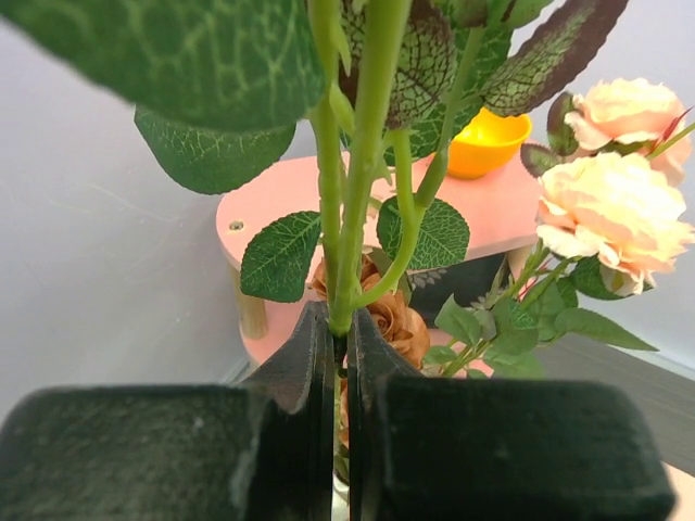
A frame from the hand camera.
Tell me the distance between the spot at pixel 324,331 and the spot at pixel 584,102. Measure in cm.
About 21.2 centimetres.

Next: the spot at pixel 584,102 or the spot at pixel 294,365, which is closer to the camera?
The spot at pixel 294,365.

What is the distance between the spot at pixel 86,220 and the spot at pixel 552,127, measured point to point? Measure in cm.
My estimate is 36.9 centimetres.

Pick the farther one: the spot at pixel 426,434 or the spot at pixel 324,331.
The spot at pixel 324,331 is farther.

